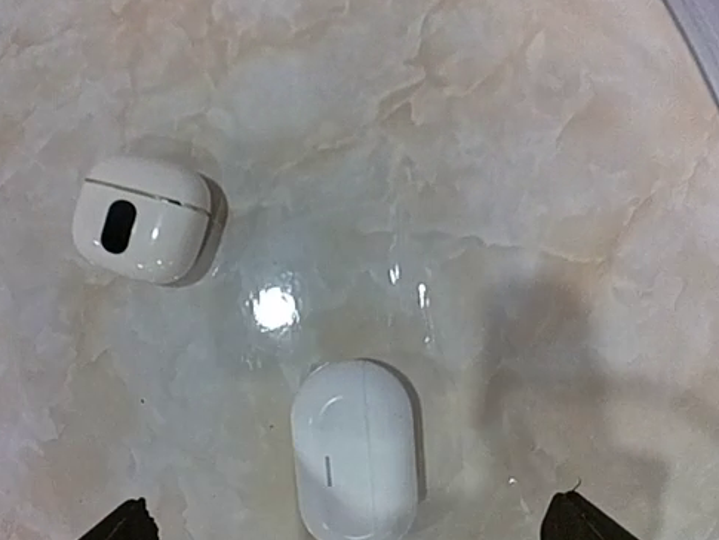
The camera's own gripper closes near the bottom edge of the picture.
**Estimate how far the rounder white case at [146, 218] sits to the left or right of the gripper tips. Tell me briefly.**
6.9 cm left, roughly.

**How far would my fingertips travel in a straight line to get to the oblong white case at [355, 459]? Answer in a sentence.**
I'd put it at 5.8 cm.

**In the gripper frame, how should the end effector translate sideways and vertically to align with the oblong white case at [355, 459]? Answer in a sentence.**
It's 0.2 cm right and 2.9 cm down.

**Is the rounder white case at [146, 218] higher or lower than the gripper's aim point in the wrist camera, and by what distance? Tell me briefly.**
Just 3.5 cm up.

